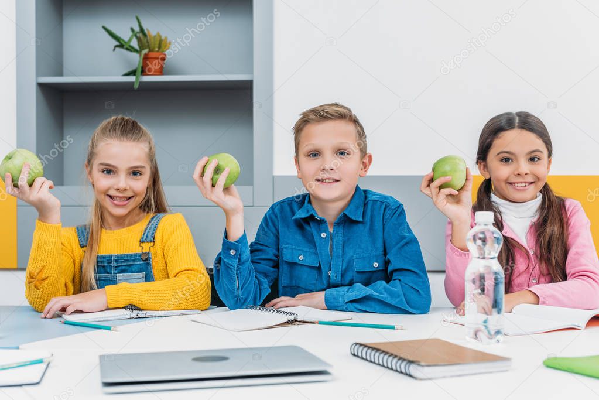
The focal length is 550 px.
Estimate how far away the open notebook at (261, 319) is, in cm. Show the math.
Opposite edges: (200, 322), (343, 313)
True size parallel to the image plane ≈ 30.4 cm
Size in pixels = √((343 − 200)² + (322 − 313)²) = 143 px
Distance = focal length × true size / size in pixels = 550 × 30.4 / 143 = 116.9 cm
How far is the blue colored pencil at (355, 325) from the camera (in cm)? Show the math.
Opposite edges: (317, 322), (403, 328)
True size parallel to the image plane ≈ 17.1 cm
Size in pixels = √((403 − 317)² + (328 − 322)²) = 86 px
Distance = focal length × true size / size in pixels = 550 × 17.1 / 86 = 109.4 cm
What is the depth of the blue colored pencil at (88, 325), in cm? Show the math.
Opposite edges: (60, 321), (116, 329)
True size parallel to the image plane ≈ 11.2 cm
Size in pixels = √((116 − 60)² + (329 − 321)²) = 57 px
Distance = focal length × true size / size in pixels = 550 × 11.2 / 57 = 108.1 cm
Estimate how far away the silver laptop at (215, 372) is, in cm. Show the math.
Opposite edges: (99, 374), (327, 363)
True size parallel to the image plane ≈ 28.9 cm
Size in pixels = √((327 − 99)² + (374 − 363)²) = 228 px
Distance = focal length × true size / size in pixels = 550 × 28.9 / 228 = 69.7 cm
